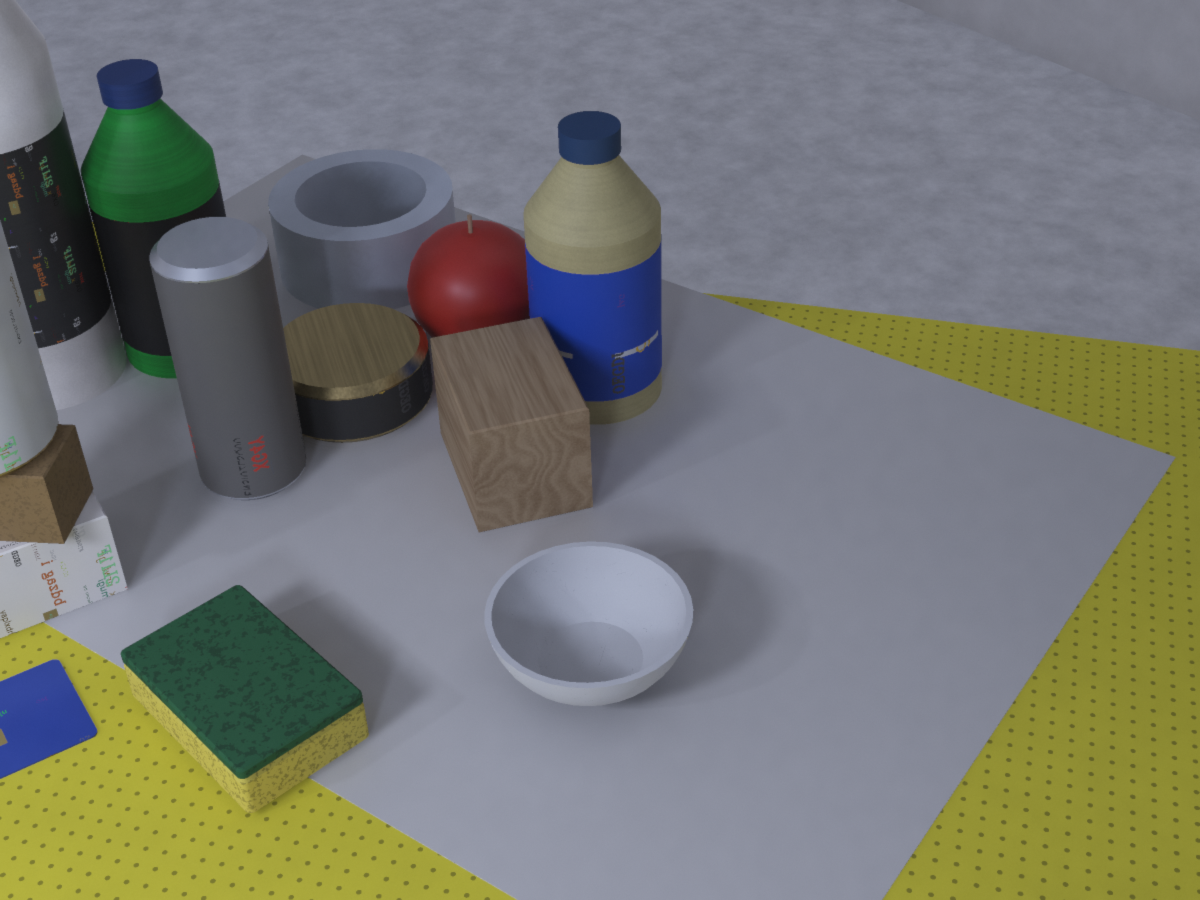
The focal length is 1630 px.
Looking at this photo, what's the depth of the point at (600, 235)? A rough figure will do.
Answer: approximately 77 centimeters
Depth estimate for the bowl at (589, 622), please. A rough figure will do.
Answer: approximately 72 centimeters
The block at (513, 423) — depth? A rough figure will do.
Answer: approximately 74 centimeters
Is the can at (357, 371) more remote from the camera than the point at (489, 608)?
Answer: yes
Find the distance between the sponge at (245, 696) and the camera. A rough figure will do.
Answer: approximately 66 centimeters
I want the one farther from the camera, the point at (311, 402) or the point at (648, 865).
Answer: the point at (311, 402)
